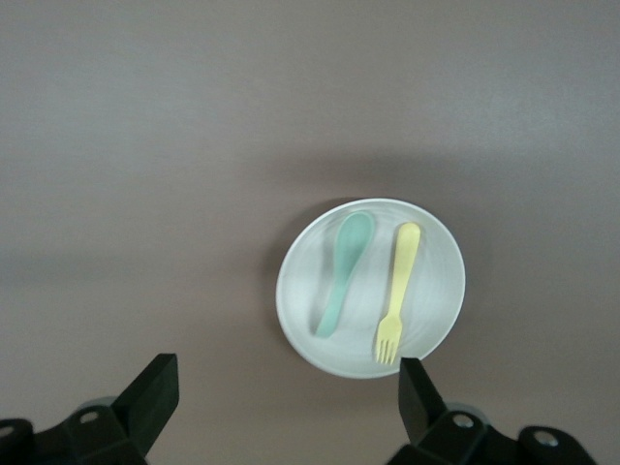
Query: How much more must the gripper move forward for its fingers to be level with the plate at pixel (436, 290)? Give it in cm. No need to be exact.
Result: 25 cm
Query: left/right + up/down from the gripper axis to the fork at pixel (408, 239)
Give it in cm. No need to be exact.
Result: right 11 cm, then up 4 cm
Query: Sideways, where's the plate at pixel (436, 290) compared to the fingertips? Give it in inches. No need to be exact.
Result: right 6 in
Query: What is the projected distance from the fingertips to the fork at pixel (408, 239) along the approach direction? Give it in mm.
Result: 233 mm
